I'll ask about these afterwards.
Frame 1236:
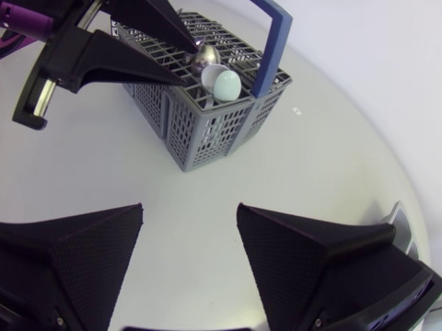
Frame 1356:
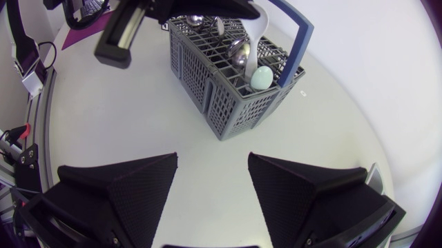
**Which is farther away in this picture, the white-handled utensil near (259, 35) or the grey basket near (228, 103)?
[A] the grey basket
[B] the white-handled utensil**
[A] the grey basket

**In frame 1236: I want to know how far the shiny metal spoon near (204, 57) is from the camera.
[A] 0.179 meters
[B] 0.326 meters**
[A] 0.179 meters

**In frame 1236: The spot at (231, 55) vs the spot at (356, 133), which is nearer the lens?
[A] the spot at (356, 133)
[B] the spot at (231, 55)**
[B] the spot at (231, 55)

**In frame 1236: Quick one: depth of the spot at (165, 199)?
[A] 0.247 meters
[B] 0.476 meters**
[A] 0.247 meters

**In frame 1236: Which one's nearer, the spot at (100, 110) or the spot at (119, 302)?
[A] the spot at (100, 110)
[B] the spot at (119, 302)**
[B] the spot at (119, 302)

